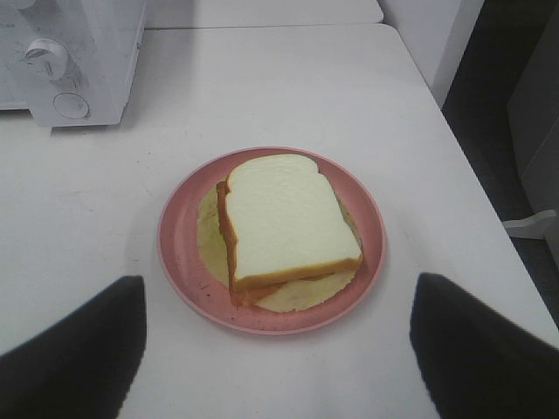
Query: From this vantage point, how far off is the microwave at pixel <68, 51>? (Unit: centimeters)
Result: 43.4
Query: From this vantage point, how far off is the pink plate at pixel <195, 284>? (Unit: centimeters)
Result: 38.2
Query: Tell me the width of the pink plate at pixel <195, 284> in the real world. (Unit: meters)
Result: 0.204
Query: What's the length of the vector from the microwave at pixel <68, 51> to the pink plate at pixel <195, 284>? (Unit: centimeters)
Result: 26.2
